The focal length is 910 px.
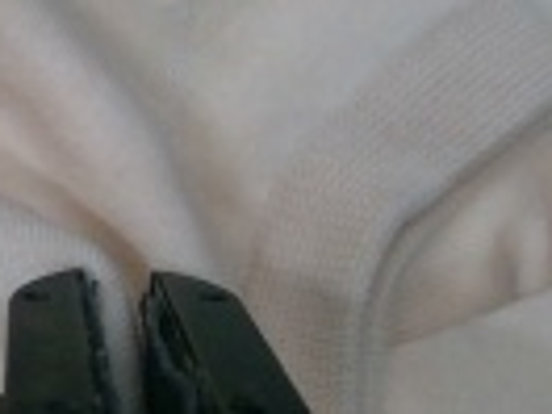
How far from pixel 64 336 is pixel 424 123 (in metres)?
0.067

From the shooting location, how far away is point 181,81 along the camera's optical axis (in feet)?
0.435

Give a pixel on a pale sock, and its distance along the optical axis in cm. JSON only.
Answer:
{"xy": [240, 43], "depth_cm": 13.5}

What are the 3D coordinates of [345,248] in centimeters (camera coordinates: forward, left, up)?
(11.0, -0.7, -0.5)

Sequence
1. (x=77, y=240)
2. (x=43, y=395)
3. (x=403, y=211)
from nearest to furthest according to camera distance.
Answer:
(x=43, y=395)
(x=77, y=240)
(x=403, y=211)

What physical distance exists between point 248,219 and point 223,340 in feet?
0.086

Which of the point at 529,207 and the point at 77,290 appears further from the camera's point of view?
the point at 529,207

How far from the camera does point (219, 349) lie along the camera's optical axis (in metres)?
0.088

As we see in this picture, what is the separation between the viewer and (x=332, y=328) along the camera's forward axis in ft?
0.355

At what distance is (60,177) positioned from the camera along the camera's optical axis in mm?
106

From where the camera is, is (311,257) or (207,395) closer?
(207,395)

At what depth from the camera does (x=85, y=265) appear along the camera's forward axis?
103 mm

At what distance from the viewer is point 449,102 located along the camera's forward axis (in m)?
0.136

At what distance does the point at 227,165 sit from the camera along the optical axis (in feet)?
0.402

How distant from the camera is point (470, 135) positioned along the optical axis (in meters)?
0.135

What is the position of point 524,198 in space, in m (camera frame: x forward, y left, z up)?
(0.138, -0.033, 0.001)

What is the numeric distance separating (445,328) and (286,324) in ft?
0.061
